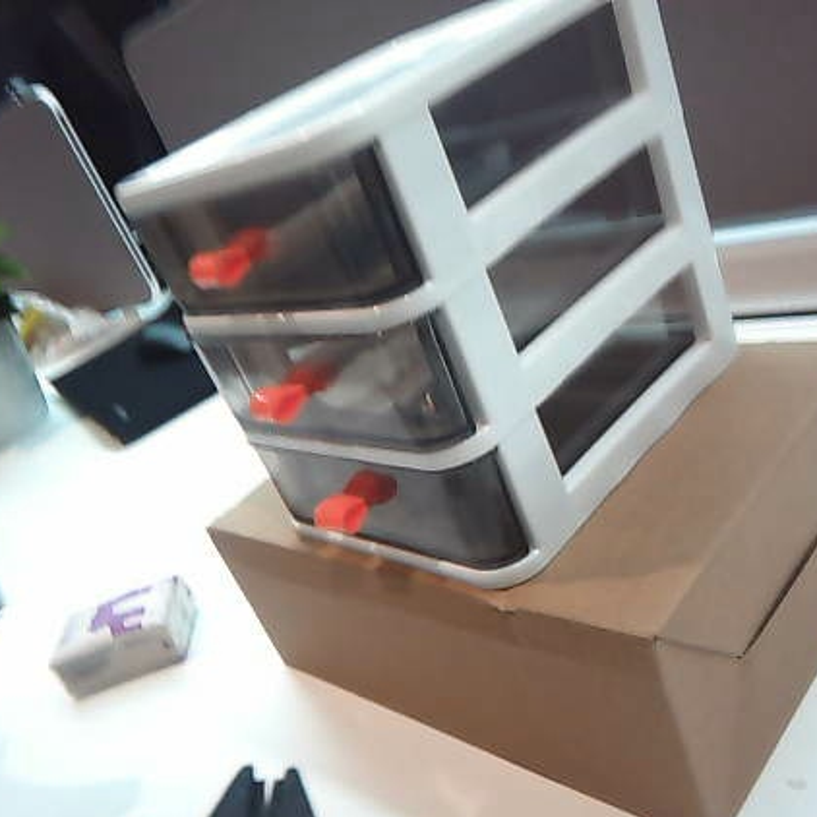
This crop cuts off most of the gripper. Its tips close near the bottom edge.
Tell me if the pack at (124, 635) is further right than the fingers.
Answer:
Nope
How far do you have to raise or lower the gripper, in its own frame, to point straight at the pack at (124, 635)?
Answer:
26.0 cm down
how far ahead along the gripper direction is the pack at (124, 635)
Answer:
30.5 cm
